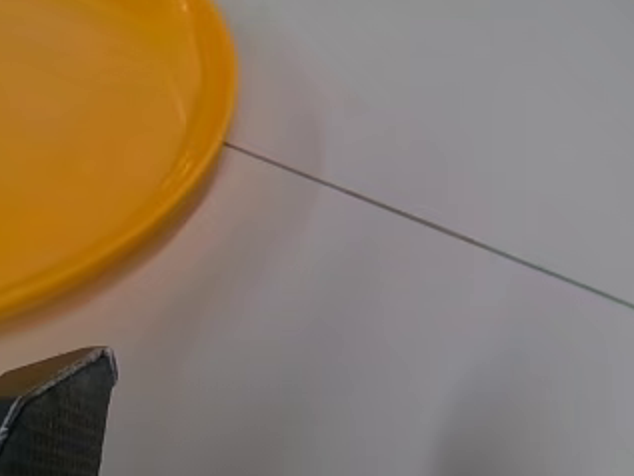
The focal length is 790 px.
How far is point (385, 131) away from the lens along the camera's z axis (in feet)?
0.842

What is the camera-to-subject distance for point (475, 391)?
18.6 cm

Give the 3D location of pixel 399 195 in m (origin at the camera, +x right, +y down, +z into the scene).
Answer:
(0.024, -0.012, 0.236)

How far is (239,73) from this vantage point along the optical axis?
0.263 meters

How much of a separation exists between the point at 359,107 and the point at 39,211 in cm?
11.1

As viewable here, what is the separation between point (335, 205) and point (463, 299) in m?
0.045

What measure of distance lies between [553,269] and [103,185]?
0.126 meters

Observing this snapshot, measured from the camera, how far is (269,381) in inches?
7.00

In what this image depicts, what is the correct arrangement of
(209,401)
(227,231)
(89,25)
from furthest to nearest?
(89,25) > (227,231) > (209,401)

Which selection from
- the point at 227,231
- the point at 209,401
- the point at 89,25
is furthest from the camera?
the point at 89,25

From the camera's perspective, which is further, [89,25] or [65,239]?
[89,25]

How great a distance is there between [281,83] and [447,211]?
0.233 feet

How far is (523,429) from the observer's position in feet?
0.591

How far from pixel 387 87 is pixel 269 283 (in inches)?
4.07

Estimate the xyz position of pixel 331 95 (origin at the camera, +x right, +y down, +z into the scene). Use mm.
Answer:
(4, -46, 264)

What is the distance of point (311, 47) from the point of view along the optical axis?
0.283 metres

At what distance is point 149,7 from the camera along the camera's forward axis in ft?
0.877

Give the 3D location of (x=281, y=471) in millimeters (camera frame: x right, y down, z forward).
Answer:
(-8, 49, 161)

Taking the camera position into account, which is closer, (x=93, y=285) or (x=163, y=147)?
(x=93, y=285)

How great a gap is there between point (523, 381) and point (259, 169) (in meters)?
0.094

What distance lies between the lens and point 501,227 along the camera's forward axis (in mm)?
235

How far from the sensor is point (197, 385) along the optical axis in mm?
173

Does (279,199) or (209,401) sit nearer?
(209,401)
